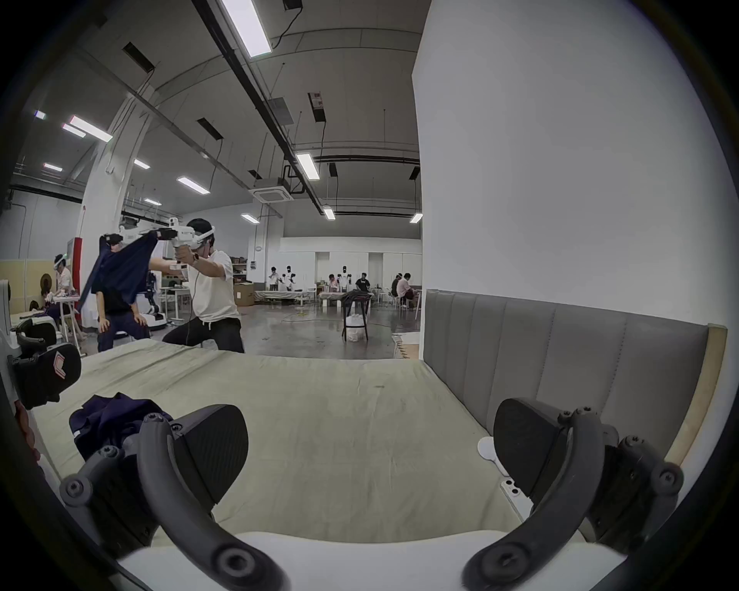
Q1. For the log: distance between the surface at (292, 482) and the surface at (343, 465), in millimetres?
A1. 123 millimetres

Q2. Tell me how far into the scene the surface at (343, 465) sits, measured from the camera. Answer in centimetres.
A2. 39.8 centimetres

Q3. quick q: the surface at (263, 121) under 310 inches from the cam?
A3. yes

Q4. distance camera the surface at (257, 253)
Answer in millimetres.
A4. 8387 millimetres

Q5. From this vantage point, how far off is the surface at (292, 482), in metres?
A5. 0.327 metres

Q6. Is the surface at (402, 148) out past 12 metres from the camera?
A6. no

